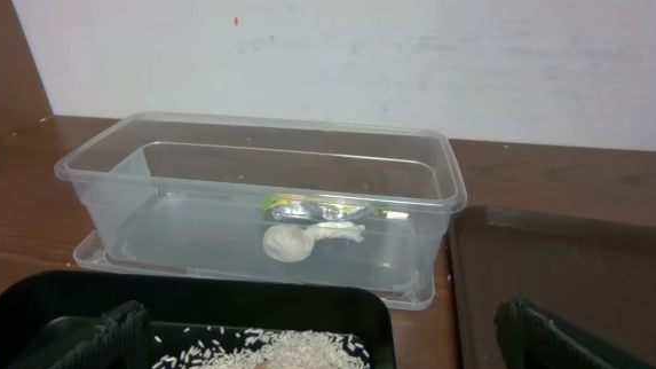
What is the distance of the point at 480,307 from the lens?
308 millimetres

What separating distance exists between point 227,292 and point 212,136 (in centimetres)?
18.8

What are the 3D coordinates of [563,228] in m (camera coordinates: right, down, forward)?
(0.253, 0.047, 0.400)

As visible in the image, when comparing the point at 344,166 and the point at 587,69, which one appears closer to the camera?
the point at 344,166

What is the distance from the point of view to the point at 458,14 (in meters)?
0.508

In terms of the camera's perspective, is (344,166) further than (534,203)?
No

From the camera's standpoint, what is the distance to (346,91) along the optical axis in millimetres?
578

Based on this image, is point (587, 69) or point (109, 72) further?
point (109, 72)

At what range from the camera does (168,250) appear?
1.064ft

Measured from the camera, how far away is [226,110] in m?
0.616

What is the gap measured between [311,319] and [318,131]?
0.187 meters

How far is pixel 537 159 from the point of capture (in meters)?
0.545

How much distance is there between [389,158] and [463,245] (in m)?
0.114

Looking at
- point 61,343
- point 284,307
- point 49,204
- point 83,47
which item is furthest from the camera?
point 83,47

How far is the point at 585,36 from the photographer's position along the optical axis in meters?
0.510

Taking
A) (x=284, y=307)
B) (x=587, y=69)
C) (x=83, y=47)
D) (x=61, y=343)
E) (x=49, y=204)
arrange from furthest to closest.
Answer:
(x=83, y=47)
(x=587, y=69)
(x=49, y=204)
(x=284, y=307)
(x=61, y=343)

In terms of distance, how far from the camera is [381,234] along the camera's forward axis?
0.280 m

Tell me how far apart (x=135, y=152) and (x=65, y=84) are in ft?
1.221

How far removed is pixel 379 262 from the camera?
0.298m

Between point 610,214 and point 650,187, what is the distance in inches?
4.51

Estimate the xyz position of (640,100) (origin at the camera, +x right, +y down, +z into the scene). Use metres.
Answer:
(0.458, -0.123, 0.547)

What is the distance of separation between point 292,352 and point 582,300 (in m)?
0.250

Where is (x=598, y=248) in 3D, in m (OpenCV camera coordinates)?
(0.275, 0.065, 0.378)
